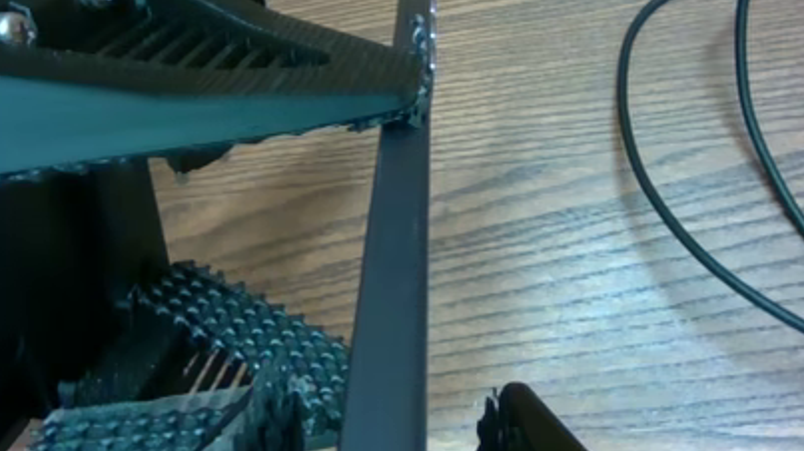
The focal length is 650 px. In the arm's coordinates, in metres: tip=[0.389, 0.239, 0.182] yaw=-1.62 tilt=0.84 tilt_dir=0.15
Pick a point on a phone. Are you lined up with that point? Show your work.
Phone: pixel (388, 260)
Where the gripper would land if lowered vertically: (405, 415)
Error right in the picture ≈ 0.002 m
Error up in the picture ≈ 0.018 m
Picture right, in the arm's axes = (cos(yaw), sin(yaw)) = (cos(-1.62), sin(-1.62)) = (-0.049, -0.999)
Picture up, in the arm's axes = (-sin(yaw), cos(yaw)) = (0.999, -0.049)
Move = error right · picture right + error up · picture up = 0.002 · (-0.049, -0.999) + 0.018 · (0.999, -0.049) = (0.018, -0.003) m
New position = tip + move = (0.389, 0.239) + (0.018, -0.003) = (0.407, 0.236) m
Distance to move = √(0.018² + (-0.003)²) = 0.018 m
Lined up (within 0.02 m)? 0.018 < 0.02, so yes
